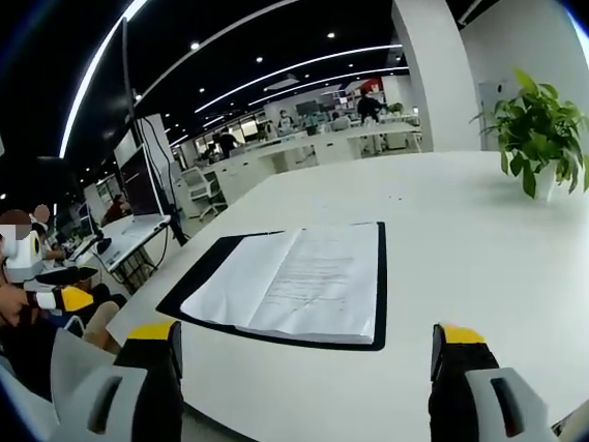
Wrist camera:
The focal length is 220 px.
the depth at the surface at column 225, row 188 (cm)? Number only.
302
Is it the surface at column 394, row 90 or the surface at column 178, row 307 that's closer to the camera?
surface at column 178, row 307
If you measured straight from the surface at column 348, row 125 to the surface at column 432, row 137 with a ruler, what would you get (cm)? Number only.
200
